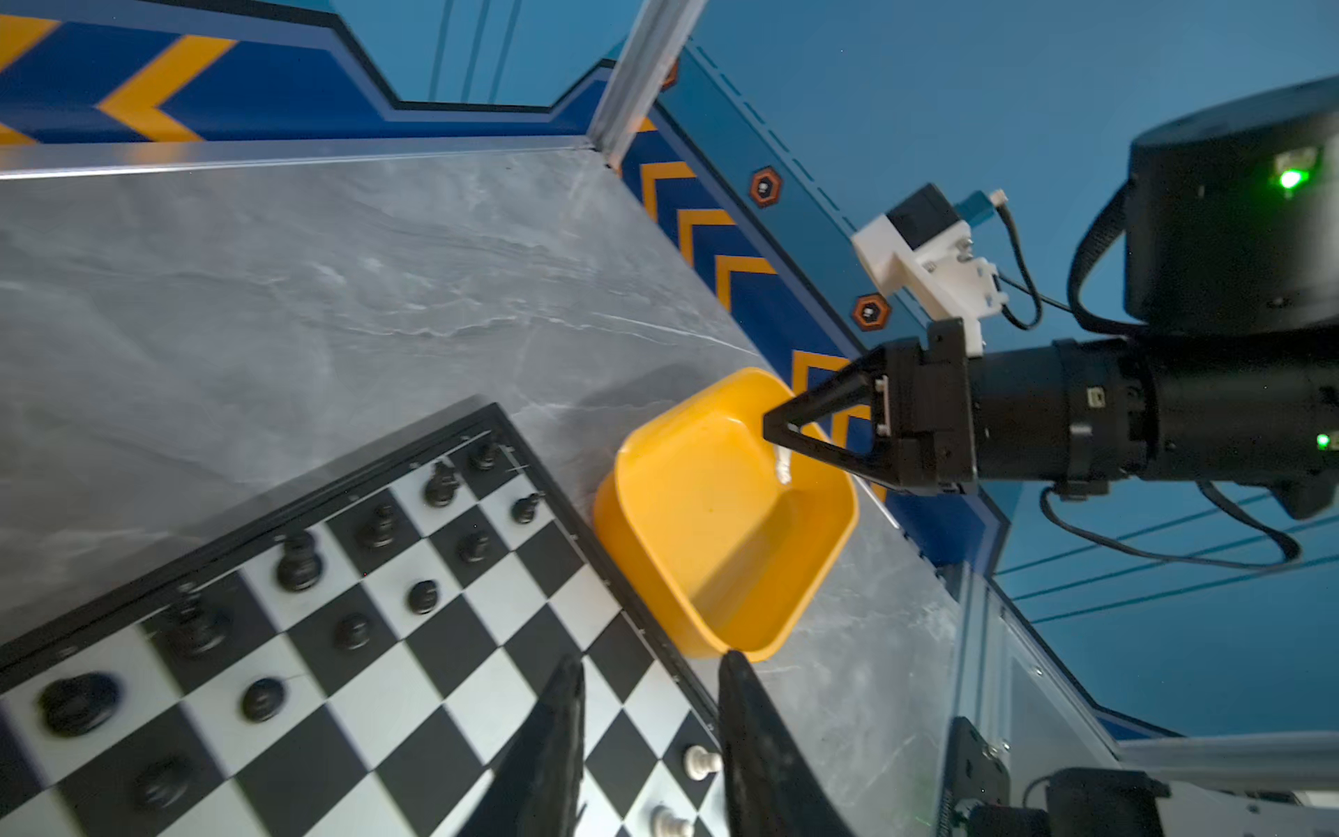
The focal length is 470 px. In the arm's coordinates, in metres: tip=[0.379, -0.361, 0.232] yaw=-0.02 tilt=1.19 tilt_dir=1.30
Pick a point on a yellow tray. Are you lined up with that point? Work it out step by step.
Yellow tray: at (722, 542)
Spot straight below the gripper: (437, 752)
Offset right in the picture ~ 0.200 m
Offset up in the picture ~ 0.145 m
Picture right, in the arm's axes = (cos(yaw), sin(yaw)) = (cos(-0.02), sin(-0.02)) = (1.000, -0.020)
Picture up, in the arm's axes = (-sin(yaw), cos(yaw)) = (0.020, 1.000)
Move = offset right * picture right + offset up * picture up = 0.200 * (1.000, -0.020) + 0.145 * (0.020, 1.000) = (0.203, 0.141) m
Target = tip + move = (0.379, -0.361) + (0.203, 0.141) = (0.582, -0.220) m
Length of the move = sqrt(0.203**2 + 0.141**2) = 0.247 m
Lined up (within 0.02 m)? 0.247 >= 0.02, so no
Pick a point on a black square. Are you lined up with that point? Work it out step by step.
Black square: at (100, 786)
Spot straight below the gripper: (437, 752)
Offset right in the picture ~ -0.114 m
Offset up in the picture ~ -0.012 m
Picture right, in the arm's axes = (cos(yaw), sin(yaw)) = (cos(-0.02), sin(-0.02)) = (1.000, -0.020)
Picture up, in the arm's axes = (-sin(yaw), cos(yaw)) = (0.020, 1.000)
Move = offset right * picture right + offset up * picture up = -0.114 * (1.000, -0.020) + (-0.012) * (0.020, 1.000) = (-0.114, -0.010) m
Target = tip + move = (0.379, -0.361) + (-0.114, -0.010) = (0.265, -0.371) m
Length of the move = sqrt((-0.114)**2 + (-0.010)**2) = 0.114 m
Lined up (within 0.02 m)? 0.114 >= 0.02, so no
